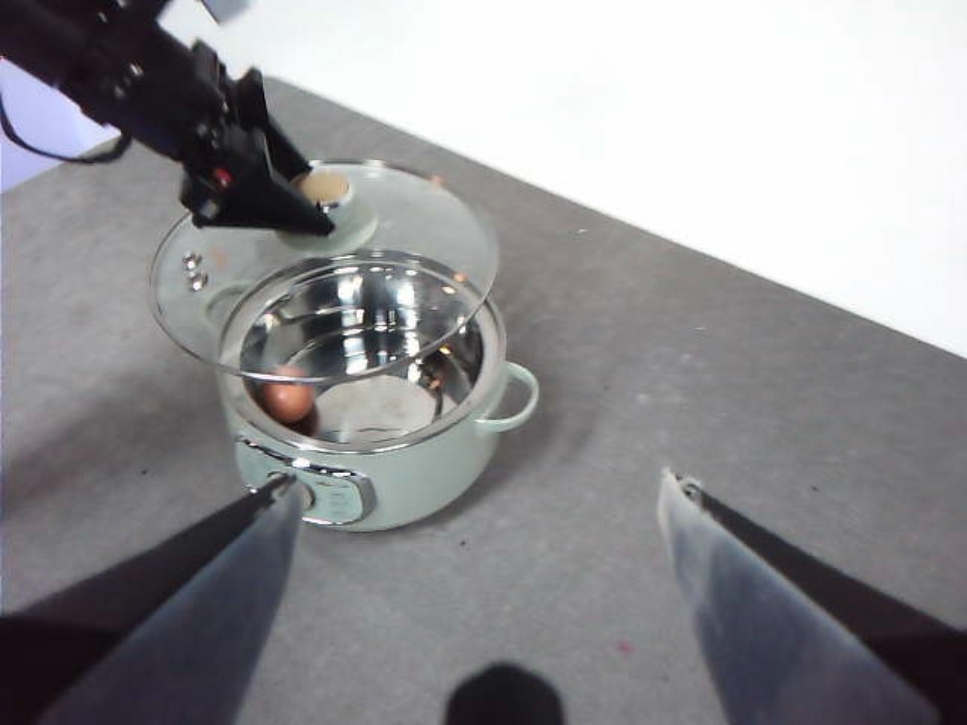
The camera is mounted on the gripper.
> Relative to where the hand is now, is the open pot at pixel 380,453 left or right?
left
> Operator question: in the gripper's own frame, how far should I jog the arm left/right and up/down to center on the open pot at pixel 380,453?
left: 8 cm; down: 17 cm
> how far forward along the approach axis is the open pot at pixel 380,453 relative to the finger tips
32 cm
